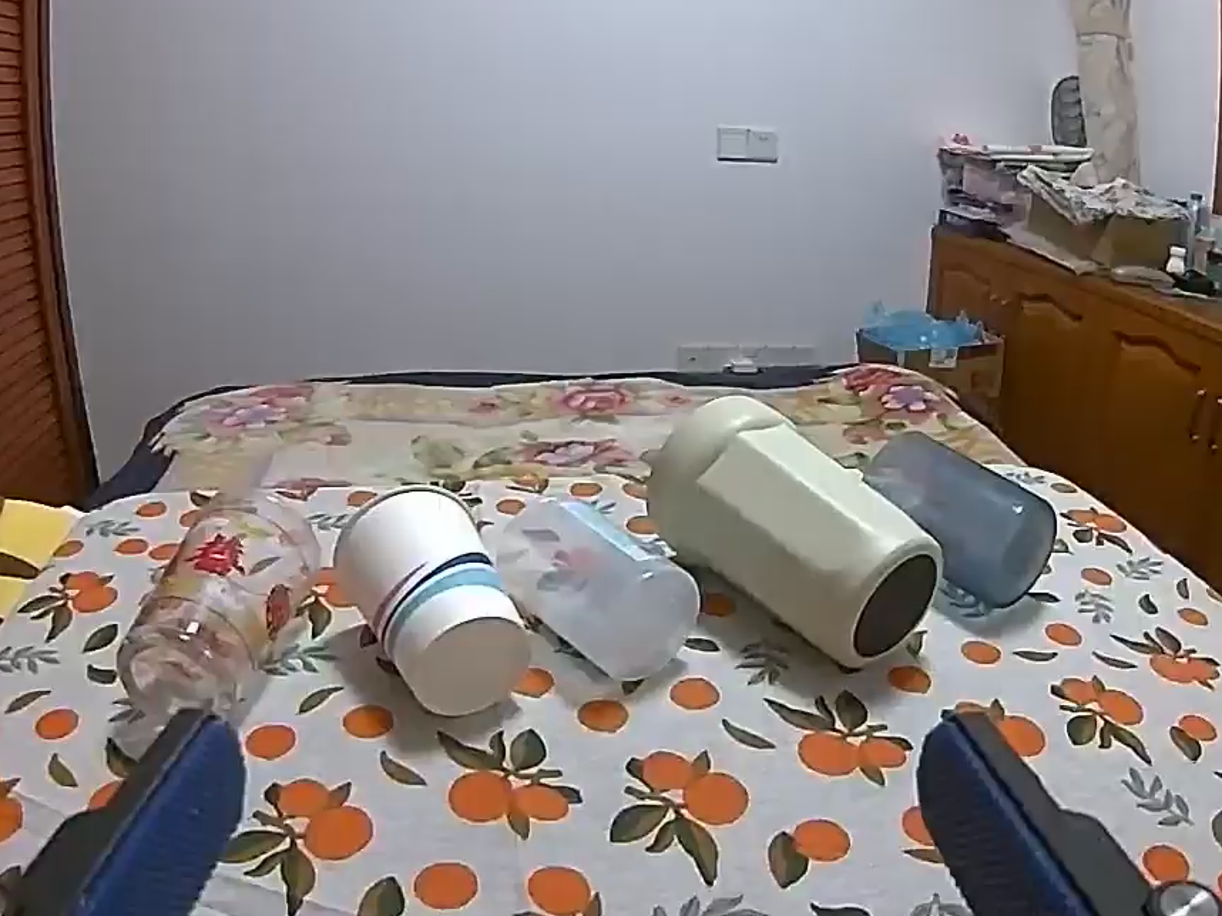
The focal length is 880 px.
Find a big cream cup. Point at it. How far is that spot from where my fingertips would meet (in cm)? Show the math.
Where the fingertips would meet: pixel (583, 703), depth ≈ 13.1 cm
Big cream cup: pixel (792, 529), depth ≈ 37.9 cm
Forward = object depth - fingertip depth = 37.9 - 13.1 = 24.8 cm
Right of the fingertips ≈ 9.2 cm
Down from the fingertips ≈ -1.1 cm
Distance = √(forward² + right² + down²) = √(24.8² + 9.2² + (-1.1)²) = 26.5 cm
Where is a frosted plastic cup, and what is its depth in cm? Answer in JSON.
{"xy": [600, 586], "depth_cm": 36.2}
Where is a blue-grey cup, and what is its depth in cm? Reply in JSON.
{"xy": [970, 522], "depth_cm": 41.9}
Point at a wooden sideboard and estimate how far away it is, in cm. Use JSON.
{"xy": [1205, 386], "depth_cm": 137.6}
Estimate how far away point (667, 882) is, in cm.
26.9
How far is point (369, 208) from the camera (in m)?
2.17
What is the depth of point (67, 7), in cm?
179.5
